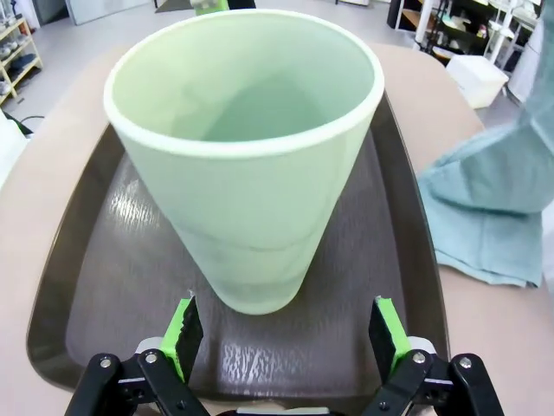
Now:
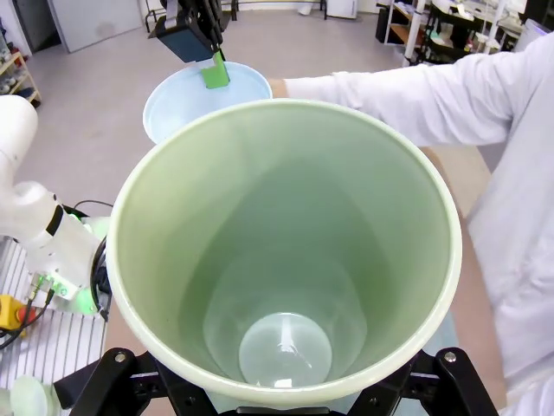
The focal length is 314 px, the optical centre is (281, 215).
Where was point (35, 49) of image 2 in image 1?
[44, 22]
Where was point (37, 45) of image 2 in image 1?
[46, 18]
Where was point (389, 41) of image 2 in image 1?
[400, 27]
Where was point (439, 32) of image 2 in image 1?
[451, 16]
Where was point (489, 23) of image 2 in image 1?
[503, 13]
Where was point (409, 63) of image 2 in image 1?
[420, 48]
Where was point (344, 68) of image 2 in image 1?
hidden
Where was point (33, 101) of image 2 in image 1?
[33, 68]
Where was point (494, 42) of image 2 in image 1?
[508, 32]
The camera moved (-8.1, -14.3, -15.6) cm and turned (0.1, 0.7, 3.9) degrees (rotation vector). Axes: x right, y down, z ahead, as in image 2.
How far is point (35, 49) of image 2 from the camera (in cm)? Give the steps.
Match in image 1: (44, 22)
Lens distortion: too large to triangulate
Depth ≈ 311.9 cm
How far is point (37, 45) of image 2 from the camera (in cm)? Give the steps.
Match in image 1: (46, 18)
Lens distortion: too large to triangulate
Depth ≈ 312.2 cm
